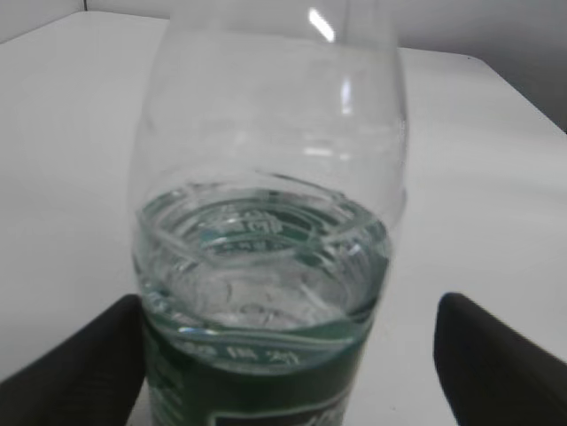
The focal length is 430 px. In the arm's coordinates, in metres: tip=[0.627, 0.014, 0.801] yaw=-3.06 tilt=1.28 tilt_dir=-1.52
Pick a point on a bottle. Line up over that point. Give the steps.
Bottle: at (221, 184)
Going straight down, the gripper lands: below the picture
Error right in the picture ≈ -0.037 m
Error up in the picture ≈ 0.160 m
Picture right, in the arm's axes = (cos(yaw), sin(yaw)) = (cos(-3.06), sin(-3.06)) = (-0.997, -0.082)
Picture up, in the arm's axes = (-sin(yaw), cos(yaw)) = (0.082, -0.997)
Move = error right × picture right + error up × picture up = -0.037 × (-0.997, -0.082) + 0.160 × (0.082, -0.997) = (0.050, -0.156) m
Goal = tip + move = (0.627, 0.014) + (0.050, -0.156) = (0.677, -0.142) m
Length of the move = √(0.050² + (-0.156)²) = 0.164 m
Lined up already (within 0.02 m)? 0.164 ≥ 0.02, so no
